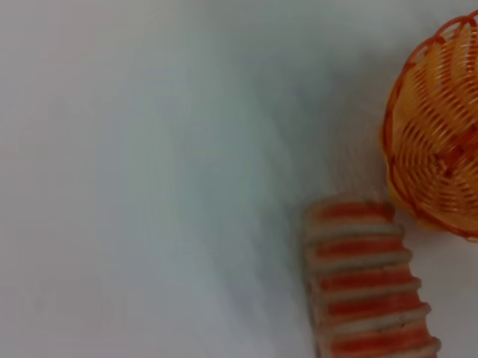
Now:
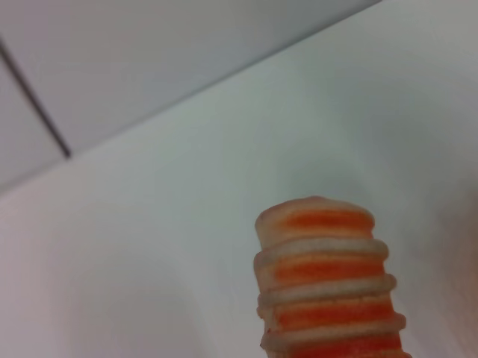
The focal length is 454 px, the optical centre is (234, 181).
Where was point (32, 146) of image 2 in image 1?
out of view
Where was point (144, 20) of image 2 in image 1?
out of view
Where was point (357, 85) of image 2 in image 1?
out of view
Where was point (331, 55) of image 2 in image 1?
out of view
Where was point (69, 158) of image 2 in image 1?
out of view
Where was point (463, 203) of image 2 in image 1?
[363, 67]
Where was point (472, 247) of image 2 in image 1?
[364, 109]
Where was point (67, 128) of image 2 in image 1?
out of view
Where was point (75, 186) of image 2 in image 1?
out of view
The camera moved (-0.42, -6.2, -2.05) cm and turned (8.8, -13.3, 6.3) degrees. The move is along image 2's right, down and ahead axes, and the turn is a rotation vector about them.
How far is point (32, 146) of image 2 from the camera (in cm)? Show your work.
Same point in image 1: out of view, so can't triangulate
Depth: about 35.0 cm
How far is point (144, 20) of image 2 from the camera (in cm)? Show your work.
Same point in image 1: out of view, so can't triangulate
Depth: about 30.0 cm
